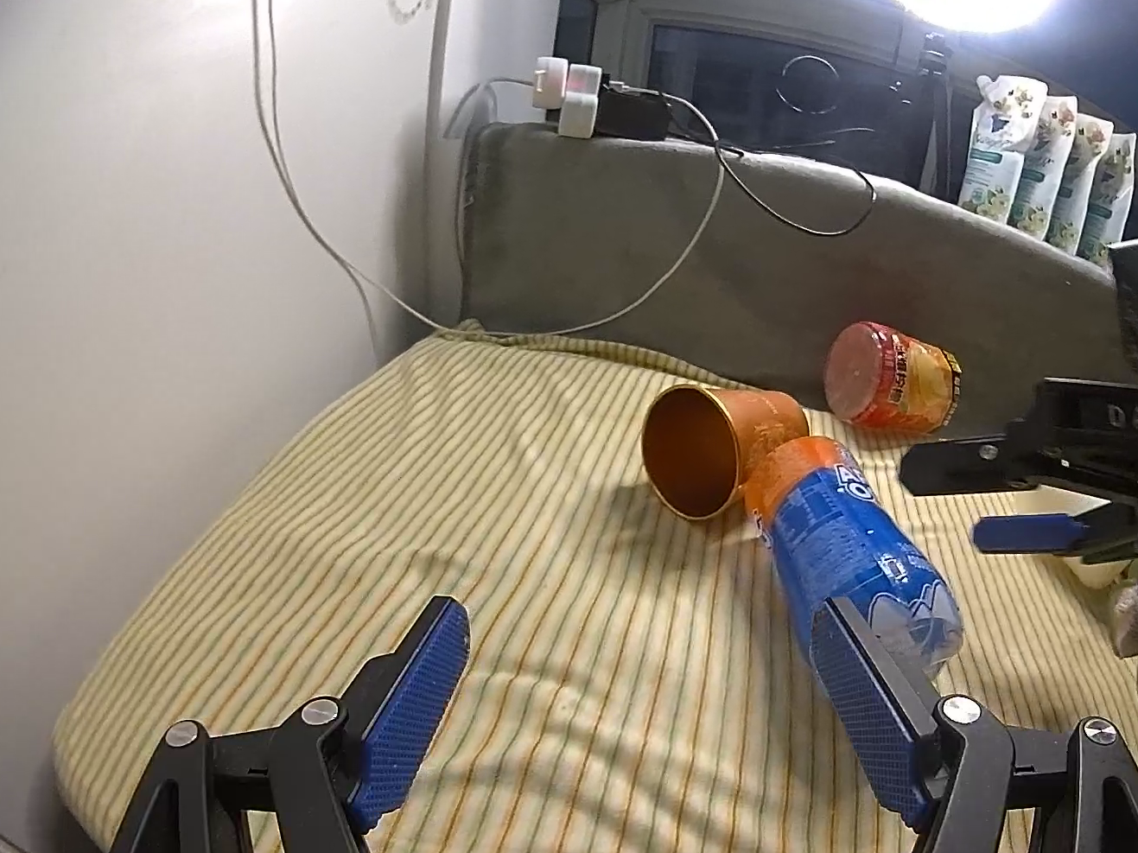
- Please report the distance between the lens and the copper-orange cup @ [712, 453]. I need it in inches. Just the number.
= 12.2
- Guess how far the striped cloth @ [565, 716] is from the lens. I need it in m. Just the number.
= 0.181
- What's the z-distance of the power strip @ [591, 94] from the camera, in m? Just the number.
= 0.392
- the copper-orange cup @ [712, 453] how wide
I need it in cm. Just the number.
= 8.3
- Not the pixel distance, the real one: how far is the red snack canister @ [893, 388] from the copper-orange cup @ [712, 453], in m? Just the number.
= 0.167
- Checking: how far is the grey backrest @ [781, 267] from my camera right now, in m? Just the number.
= 0.424
